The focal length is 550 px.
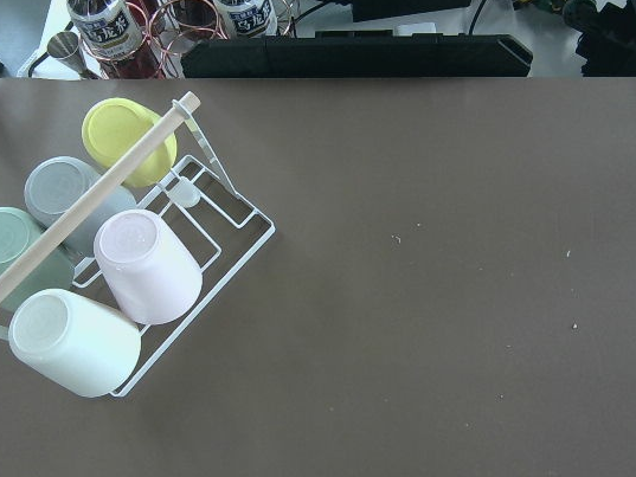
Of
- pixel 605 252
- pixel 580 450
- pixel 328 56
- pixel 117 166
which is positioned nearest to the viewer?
pixel 117 166

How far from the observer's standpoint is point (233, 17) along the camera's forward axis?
592mm

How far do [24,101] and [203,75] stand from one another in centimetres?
21.9

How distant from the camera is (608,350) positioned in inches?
20.20

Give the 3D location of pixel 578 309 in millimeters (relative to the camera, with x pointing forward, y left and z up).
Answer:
(527, -247, -67)

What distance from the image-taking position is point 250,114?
623 mm

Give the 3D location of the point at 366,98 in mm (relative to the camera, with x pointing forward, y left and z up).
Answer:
(618, -54, 157)

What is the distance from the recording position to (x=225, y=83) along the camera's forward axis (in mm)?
639

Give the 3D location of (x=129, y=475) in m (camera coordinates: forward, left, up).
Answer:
(0.506, 0.174, -0.219)

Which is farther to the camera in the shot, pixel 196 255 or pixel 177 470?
pixel 196 255

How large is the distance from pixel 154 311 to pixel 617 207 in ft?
1.495

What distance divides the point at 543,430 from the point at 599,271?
16.2 cm

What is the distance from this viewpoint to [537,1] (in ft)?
2.430

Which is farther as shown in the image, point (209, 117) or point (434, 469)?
point (209, 117)

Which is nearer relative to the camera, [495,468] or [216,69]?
[495,468]

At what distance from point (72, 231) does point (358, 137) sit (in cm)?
30.8

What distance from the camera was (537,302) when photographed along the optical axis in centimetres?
53.2

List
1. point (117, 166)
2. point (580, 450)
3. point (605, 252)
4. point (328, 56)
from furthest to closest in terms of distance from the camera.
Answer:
point (328, 56)
point (605, 252)
point (580, 450)
point (117, 166)

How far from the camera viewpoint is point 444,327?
1.741 ft

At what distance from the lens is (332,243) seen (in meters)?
0.566

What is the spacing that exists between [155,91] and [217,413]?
0.373 metres

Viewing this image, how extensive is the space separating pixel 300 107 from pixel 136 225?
27.5cm

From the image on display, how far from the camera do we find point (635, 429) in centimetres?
49.0
